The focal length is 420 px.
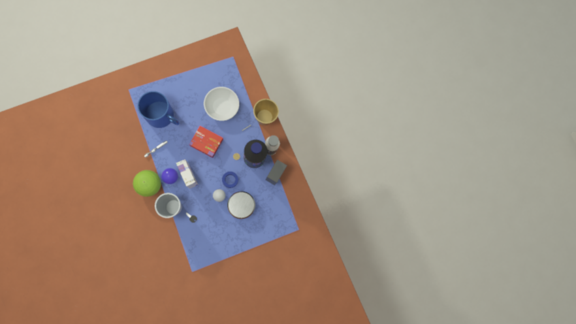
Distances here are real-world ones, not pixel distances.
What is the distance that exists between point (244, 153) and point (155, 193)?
0.966 feet

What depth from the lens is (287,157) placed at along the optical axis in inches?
53.17

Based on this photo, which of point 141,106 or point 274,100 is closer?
point 141,106

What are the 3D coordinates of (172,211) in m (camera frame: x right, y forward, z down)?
(-0.352, 1.277, 0.152)

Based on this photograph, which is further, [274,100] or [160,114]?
[274,100]

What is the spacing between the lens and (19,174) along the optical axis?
125.0 cm

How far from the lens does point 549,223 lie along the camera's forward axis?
87.20 inches

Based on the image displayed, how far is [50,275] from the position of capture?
3.996 feet

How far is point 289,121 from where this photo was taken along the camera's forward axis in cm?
213.8

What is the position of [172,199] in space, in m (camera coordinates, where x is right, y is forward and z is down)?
(-0.351, 1.269, 0.114)

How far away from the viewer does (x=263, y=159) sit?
121.6 cm

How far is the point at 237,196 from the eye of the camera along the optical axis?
1276 mm

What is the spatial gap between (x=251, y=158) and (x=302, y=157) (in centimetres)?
93.2

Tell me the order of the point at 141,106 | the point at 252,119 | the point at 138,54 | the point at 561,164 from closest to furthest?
1. the point at 141,106
2. the point at 252,119
3. the point at 138,54
4. the point at 561,164

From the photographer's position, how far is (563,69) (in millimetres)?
2365

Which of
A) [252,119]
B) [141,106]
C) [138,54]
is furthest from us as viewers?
[138,54]

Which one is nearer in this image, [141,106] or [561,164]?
[141,106]

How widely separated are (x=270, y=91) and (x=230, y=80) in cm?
79.7

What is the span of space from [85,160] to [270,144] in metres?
0.574

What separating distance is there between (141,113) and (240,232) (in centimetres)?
46.4

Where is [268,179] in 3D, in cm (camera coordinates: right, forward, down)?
(-5.9, 127.2, 5.3)

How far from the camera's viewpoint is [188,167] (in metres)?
1.224

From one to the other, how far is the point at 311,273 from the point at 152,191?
545mm
